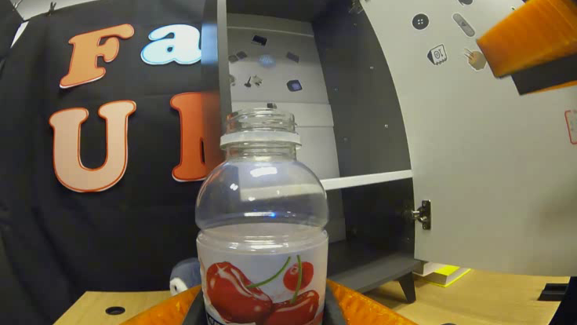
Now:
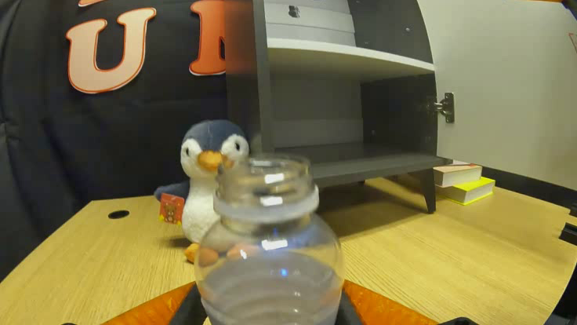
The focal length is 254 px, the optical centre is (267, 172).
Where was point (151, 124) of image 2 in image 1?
[139, 227]
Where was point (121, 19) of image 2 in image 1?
[102, 111]
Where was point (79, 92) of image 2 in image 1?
[66, 188]
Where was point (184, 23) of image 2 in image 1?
[165, 120]
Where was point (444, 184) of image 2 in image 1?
[424, 272]
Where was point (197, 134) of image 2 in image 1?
[184, 273]
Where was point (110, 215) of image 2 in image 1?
[107, 310]
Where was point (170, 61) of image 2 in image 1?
[153, 163]
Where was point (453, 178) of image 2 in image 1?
[434, 266]
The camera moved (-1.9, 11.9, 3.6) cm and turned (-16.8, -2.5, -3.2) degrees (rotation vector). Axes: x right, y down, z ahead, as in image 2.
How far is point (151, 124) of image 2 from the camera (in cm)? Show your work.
In image 1: (139, 227)
Lens distortion: too large to triangulate
Depth by eye ≈ 67.6 cm
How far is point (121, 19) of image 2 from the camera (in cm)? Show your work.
In image 1: (102, 111)
Lens distortion: too large to triangulate
Depth by eye ≈ 55.6 cm
